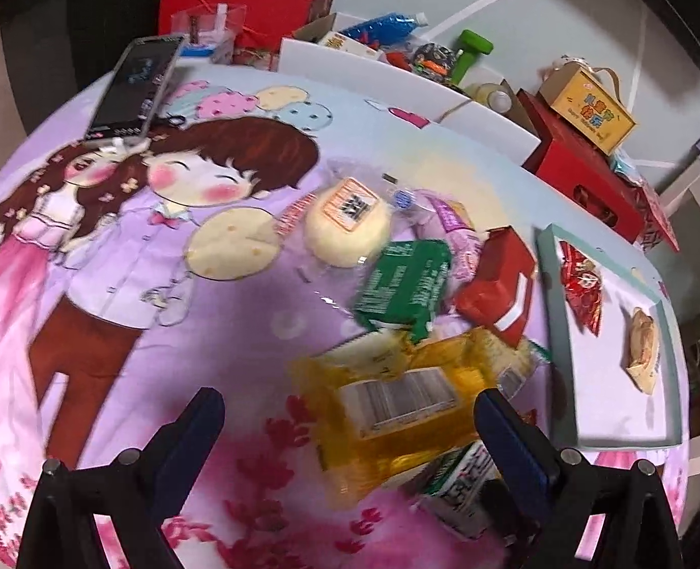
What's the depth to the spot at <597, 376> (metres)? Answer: roughly 0.234 m
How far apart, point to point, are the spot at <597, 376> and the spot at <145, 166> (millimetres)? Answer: roughly 461 mm
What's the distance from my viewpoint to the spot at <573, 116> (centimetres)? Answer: roughly 47.5 cm
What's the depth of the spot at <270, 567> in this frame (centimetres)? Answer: roughly 11.1 cm
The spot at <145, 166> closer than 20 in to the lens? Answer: yes
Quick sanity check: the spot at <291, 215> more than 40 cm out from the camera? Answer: no
